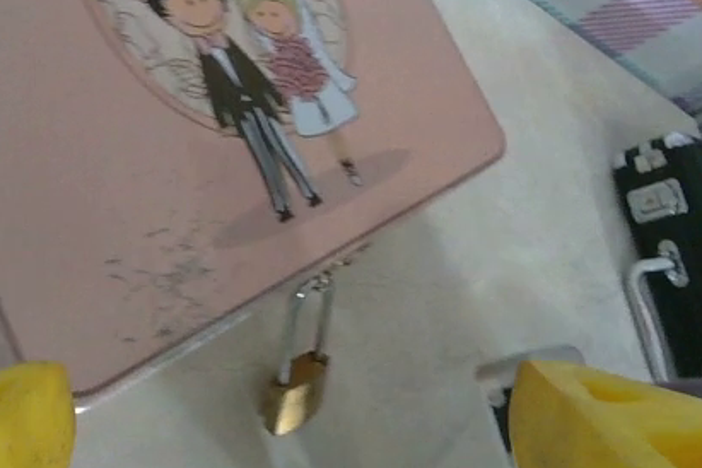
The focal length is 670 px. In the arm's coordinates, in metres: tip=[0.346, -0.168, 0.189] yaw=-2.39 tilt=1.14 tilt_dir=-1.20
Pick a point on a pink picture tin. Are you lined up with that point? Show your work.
Pink picture tin: pixel (93, 74)
Spot straight below the gripper: (55, 456)
Gap right in the picture ≈ -0.009 m (measured parallel to the ground, though from here the point appears right of the landing spot)
Gap up in the picture ≈ 0.099 m
Picture right, in the arm's axes = (cos(yaw), sin(yaw)) = (cos(-2.39), sin(-2.39)) = (-0.731, -0.683)
Picture up, in the arm's axes = (-sin(yaw), cos(yaw)) = (0.683, -0.731)
Move = gap right * picture right + gap up * picture up = -0.009 * (-0.731, -0.683) + 0.099 * (0.683, -0.731) = (0.074, -0.066) m
Goal = tip + move = (0.346, -0.168) + (0.074, -0.066) = (0.420, -0.234) m
Length of the move = sqrt(0.074^2 + (-0.066)^2) = 0.099 m
Lined up (within 0.02 m)? 0.099 >= 0.02, so no
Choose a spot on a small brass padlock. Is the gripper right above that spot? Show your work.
Small brass padlock: pixel (296, 388)
Spot straight below the gripper: (55, 456)
Gap right in the picture ≈ 0.115 m
Gap up in the picture ≈ 0.039 m
Picture right, in the arm's axes = (cos(yaw), sin(yaw)) = (cos(-2.39), sin(-2.39)) = (-0.731, -0.683)
Picture up, in the arm's axes = (-sin(yaw), cos(yaw)) = (0.683, -0.731)
Move = gap right * picture right + gap up * picture up = 0.115 * (-0.731, -0.683) + 0.039 * (0.683, -0.731) = (-0.057, -0.107) m
Goal = tip + move = (0.346, -0.168) + (-0.057, -0.107) = (0.289, -0.275) m
Length of the move = sqrt((-0.057)^2 + (-0.107)^2) = 0.121 m
Lined up (within 0.02 m)? 0.121 >= 0.02, so no
